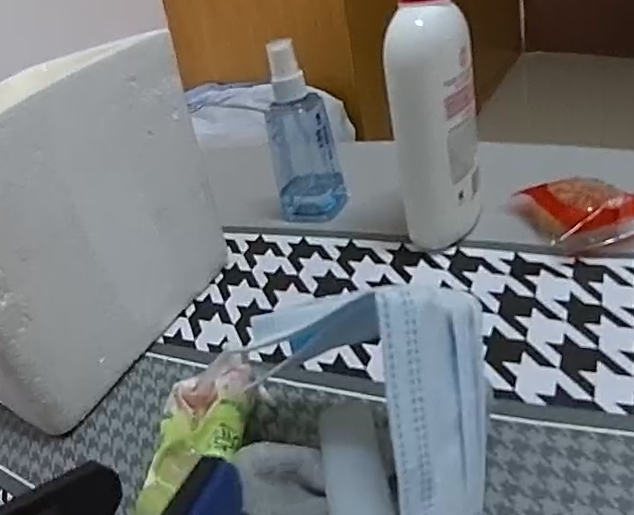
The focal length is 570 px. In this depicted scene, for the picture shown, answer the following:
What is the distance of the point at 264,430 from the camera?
250 millimetres

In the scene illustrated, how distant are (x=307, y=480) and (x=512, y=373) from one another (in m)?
0.11

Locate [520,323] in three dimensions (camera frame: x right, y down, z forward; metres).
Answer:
(0.101, 0.033, 0.269)

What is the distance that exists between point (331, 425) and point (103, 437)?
5.25 inches

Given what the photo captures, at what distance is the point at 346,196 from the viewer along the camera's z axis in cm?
42.0

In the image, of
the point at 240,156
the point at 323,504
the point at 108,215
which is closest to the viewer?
the point at 323,504

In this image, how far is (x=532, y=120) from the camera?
7.955ft

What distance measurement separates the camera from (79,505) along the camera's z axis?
0.13 metres

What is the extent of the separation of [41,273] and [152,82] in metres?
0.12

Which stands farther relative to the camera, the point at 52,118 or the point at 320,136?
the point at 320,136

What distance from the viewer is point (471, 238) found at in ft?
1.13

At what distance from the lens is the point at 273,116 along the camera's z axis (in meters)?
0.38

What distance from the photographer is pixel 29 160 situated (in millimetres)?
242

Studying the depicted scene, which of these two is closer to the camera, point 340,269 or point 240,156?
point 340,269

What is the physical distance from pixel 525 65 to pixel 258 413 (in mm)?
3406

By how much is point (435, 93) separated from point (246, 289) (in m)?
0.16

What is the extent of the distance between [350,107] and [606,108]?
162.9 centimetres

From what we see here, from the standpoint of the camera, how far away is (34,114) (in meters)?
0.24

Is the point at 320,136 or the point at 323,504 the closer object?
the point at 323,504

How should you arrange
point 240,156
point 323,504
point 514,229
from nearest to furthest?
point 323,504, point 514,229, point 240,156

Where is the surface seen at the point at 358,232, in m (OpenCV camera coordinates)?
(0.028, -0.017, 0.380)

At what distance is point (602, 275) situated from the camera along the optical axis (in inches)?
11.16

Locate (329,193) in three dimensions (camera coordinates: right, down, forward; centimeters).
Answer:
(0.8, -4.5, 40.0)
